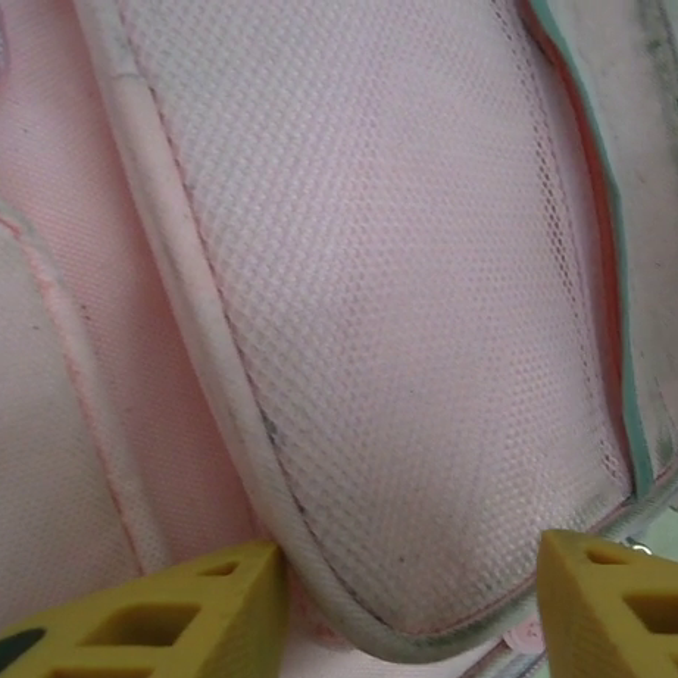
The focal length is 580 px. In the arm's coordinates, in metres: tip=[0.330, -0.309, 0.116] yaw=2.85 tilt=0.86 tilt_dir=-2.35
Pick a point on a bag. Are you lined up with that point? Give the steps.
Bag: at (346, 280)
Spot straight below the gripper: (406, 558)
Offset right in the picture ≈ -0.014 m
Offset up in the picture ≈ 0.044 m
Picture right, in the arm's axes = (cos(yaw), sin(yaw)) = (cos(2.85), sin(2.85)) = (-0.958, 0.287)
Picture up, in the arm's axes = (-sin(yaw), cos(yaw)) = (-0.287, -0.958)
Move = offset right × picture right + offset up × picture up = -0.014 × (-0.958, 0.287) + 0.044 × (-0.287, -0.958) = (0.001, -0.046) m
New position = tip + move = (0.330, -0.309) + (0.001, -0.046) = (0.331, -0.355) m
Distance to move = √(0.001² + (-0.046)²) = 0.046 m
Lined up (within 0.02 m)? 0.046 ≥ 0.02, so no
